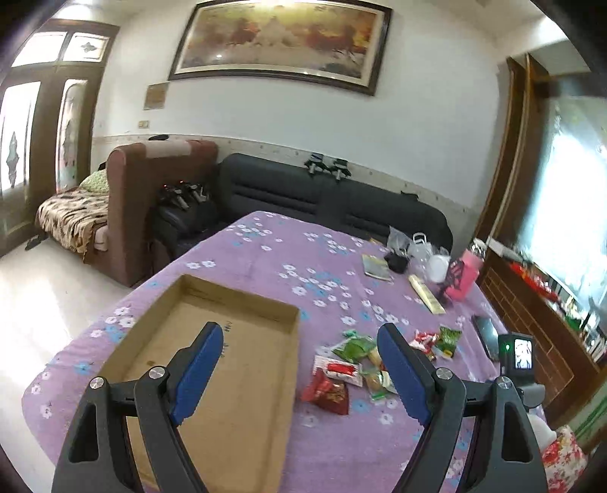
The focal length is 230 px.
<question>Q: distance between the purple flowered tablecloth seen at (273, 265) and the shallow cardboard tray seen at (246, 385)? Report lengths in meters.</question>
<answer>0.308 m</answer>
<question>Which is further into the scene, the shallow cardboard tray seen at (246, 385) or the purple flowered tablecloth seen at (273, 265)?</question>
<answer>The purple flowered tablecloth</answer>
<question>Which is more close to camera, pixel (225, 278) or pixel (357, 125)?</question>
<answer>Pixel (225, 278)</answer>
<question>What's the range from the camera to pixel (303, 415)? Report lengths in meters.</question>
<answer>0.237 m</answer>
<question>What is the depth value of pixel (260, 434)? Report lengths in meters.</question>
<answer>0.201 m</answer>
